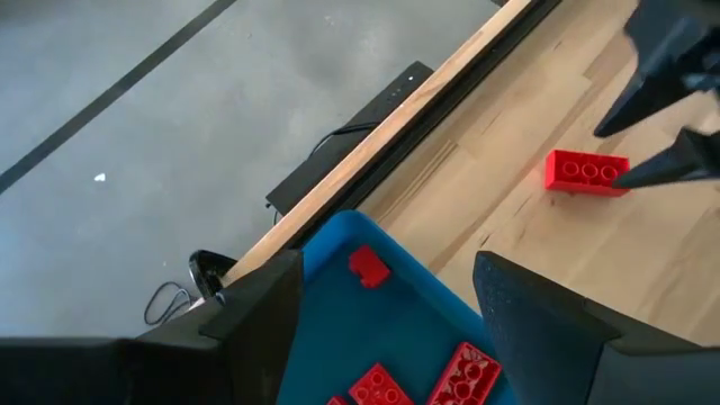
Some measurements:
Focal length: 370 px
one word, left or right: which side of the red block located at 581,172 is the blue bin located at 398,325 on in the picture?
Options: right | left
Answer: left
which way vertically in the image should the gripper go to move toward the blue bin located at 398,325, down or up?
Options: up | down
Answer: down
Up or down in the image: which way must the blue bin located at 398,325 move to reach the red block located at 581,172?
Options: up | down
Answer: up
